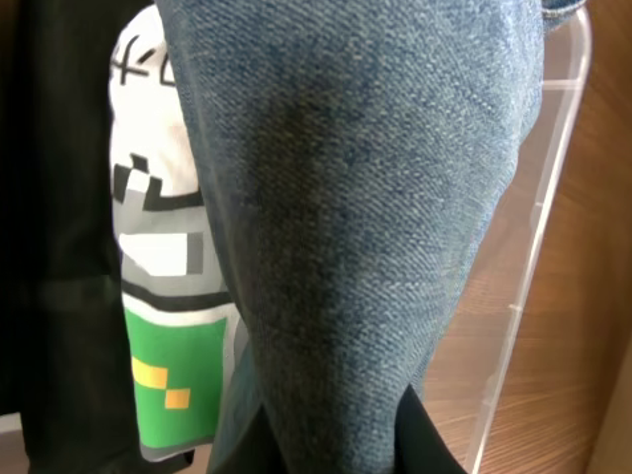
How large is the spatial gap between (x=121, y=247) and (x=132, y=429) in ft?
0.266

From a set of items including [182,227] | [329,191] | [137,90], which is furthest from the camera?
[182,227]

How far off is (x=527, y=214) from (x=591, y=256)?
433mm

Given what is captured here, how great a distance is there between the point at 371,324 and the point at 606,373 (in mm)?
791

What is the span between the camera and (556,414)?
58.8 centimetres

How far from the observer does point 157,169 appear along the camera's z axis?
143mm

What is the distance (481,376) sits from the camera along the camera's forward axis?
20.6cm

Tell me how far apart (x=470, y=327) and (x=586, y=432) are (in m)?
0.655

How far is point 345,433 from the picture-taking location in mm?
63

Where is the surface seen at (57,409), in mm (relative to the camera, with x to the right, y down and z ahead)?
(-100, 67, 171)

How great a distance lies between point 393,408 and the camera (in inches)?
2.63

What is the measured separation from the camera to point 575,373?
0.593 metres

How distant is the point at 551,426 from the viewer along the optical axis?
1.928 ft

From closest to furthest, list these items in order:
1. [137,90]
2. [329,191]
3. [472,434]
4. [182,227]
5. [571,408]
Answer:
[329,191]
[137,90]
[182,227]
[472,434]
[571,408]

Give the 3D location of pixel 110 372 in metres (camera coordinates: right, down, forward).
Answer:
(-0.080, 0.053, 0.173)

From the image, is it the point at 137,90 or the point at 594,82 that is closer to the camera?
the point at 137,90

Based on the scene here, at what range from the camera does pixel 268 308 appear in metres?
0.067

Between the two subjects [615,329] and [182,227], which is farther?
[615,329]

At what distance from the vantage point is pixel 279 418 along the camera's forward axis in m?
0.066

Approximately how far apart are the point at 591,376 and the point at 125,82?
29.21 inches

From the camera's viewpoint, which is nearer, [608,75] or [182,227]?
[182,227]

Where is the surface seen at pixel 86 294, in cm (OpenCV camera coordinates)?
(-8.5, 2.1, 16.5)
